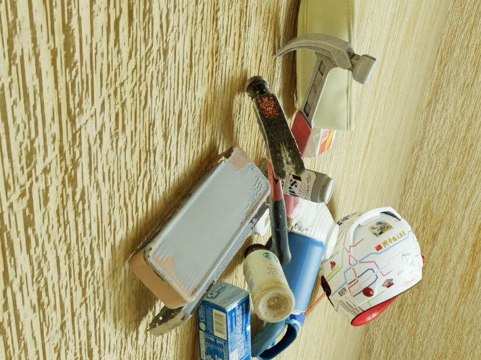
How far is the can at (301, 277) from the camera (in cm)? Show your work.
Opposite edges: (308, 236), (293, 312)
Physical size ≈ 14.4 cm
Apparent size = √((308 - 293)² + (312 - 236)²) = 77 px
Focal length ≈ 620 px
Depth = focal length × physical size / apparent size = 620 × 14.4 / 77 = 115.9 cm
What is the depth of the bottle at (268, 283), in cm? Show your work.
Opposite edges: (260, 244), (277, 322)
Physical size ≈ 11.5 cm
Apparent size = √((277 - 260)² + (322 - 244)²) = 80 px
Depth = focal length × physical size / apparent size = 620 × 11.5 / 80 = 89.1 cm
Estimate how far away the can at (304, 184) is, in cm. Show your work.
Opposite edges: (282, 181), (331, 195)
Physical size ≈ 7.5 cm
Apparent size = √((331 - 282)² + (195 - 181)²) = 51 px
Depth = focal length × physical size / apparent size = 620 × 7.5 / 51 = 91.2 cm
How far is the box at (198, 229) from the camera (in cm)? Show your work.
Opposite edges: (268, 193), (148, 327)
Physical size ≈ 20.3 cm
Apparent size = √((268 - 148)² + (327 - 193)²) = 180 px
Depth = focal length × physical size / apparent size = 620 × 20.3 / 180 = 69.9 cm
